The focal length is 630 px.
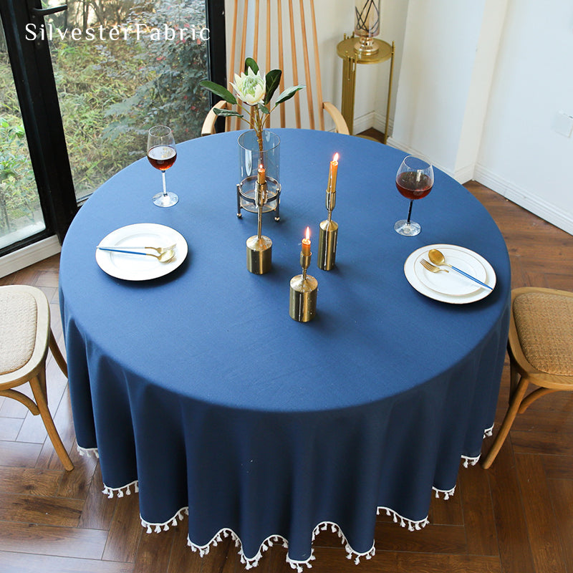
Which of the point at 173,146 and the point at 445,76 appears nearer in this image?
the point at 173,146

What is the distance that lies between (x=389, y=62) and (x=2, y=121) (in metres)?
2.13

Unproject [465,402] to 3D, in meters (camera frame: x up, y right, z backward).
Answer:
(-0.29, 0.45, -1.58)

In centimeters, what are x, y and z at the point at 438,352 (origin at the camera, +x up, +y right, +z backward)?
(-15, 35, -144)

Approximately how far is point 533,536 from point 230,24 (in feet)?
7.90

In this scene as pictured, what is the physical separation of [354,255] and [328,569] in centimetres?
91

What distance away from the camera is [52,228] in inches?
111

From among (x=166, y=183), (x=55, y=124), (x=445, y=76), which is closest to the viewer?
(x=166, y=183)

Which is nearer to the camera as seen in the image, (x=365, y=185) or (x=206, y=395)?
(x=206, y=395)

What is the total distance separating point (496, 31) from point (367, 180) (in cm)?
143

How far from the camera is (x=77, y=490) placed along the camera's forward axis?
1996 millimetres

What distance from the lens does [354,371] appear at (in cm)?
139

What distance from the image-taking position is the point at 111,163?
2.91m

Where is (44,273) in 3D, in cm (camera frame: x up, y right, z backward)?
(6, -106, -276)

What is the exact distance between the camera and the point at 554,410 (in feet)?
7.41

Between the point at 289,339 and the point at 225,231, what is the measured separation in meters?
0.45

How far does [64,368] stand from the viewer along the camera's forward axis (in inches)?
85.6

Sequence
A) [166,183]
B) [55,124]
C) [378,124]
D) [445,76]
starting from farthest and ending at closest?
1. [378,124]
2. [445,76]
3. [55,124]
4. [166,183]

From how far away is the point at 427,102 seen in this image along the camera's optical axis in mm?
3246

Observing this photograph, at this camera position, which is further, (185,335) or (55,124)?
(55,124)

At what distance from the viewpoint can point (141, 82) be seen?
9.20 feet

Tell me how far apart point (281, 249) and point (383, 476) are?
662 mm

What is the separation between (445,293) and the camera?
157cm
